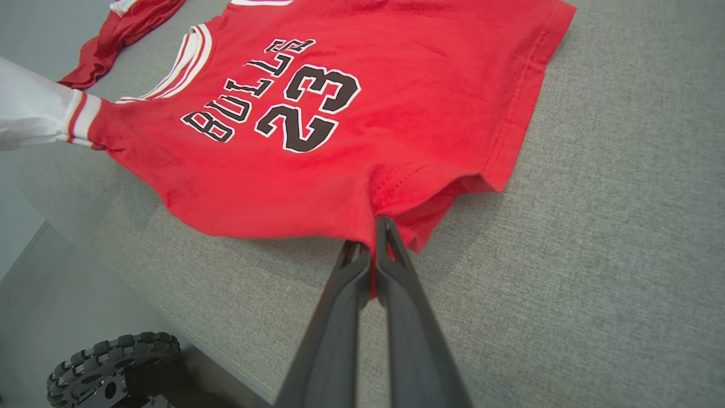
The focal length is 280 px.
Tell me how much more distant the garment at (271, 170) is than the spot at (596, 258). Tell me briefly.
Just about 7.1 centimeters.
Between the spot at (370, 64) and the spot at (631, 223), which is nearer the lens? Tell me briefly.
Should be the spot at (631, 223).
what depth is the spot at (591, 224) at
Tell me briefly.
Approximately 16.0 centimeters.
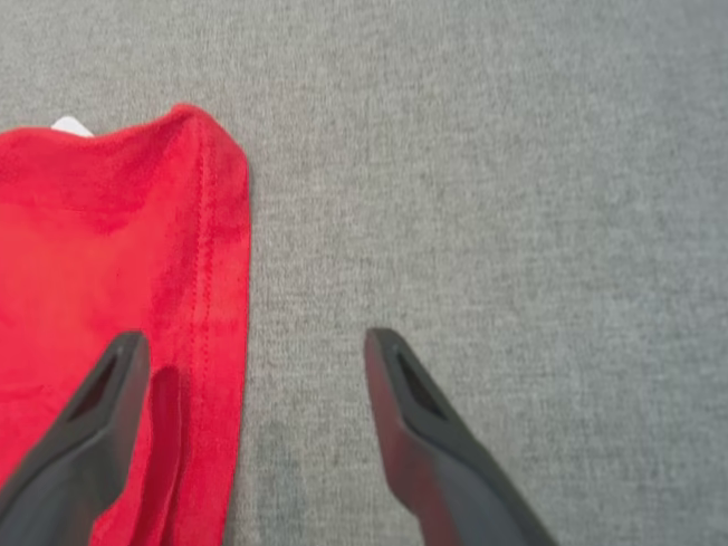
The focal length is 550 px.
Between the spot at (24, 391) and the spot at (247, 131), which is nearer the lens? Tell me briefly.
Should be the spot at (24, 391).
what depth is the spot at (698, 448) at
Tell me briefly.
Approximately 14.8 centimeters.
